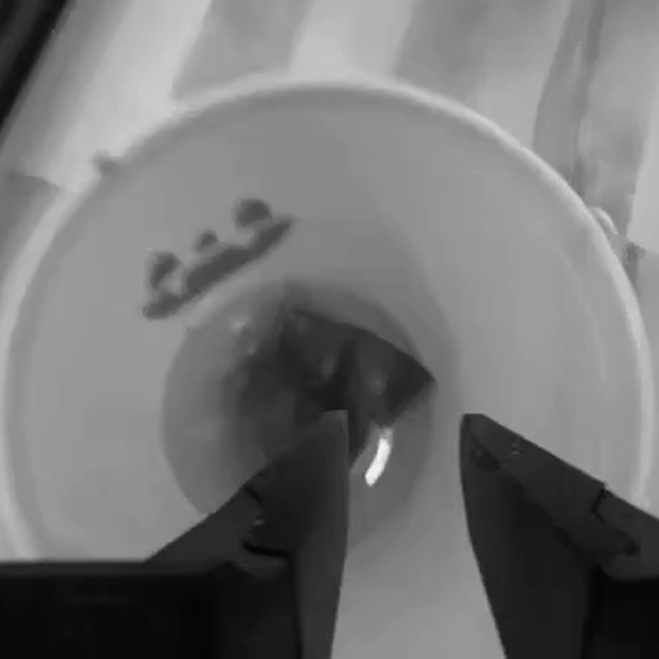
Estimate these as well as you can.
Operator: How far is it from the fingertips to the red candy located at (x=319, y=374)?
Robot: 10.7 centimeters.
